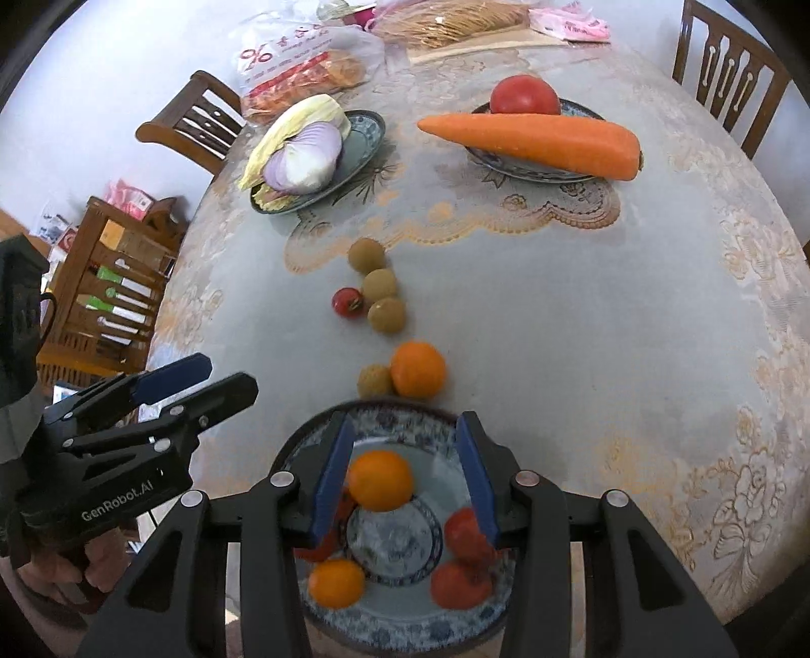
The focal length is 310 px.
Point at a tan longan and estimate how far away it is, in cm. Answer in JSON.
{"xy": [375, 381], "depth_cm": 18.2}
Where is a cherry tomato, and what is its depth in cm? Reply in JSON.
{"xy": [348, 302], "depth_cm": 21.0}
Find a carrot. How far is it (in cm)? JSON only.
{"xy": [532, 142], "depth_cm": 17.5}
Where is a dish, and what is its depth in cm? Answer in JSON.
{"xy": [532, 170], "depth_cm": 21.3}
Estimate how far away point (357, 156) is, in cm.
28.8
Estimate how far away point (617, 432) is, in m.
0.146
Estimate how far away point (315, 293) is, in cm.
24.7
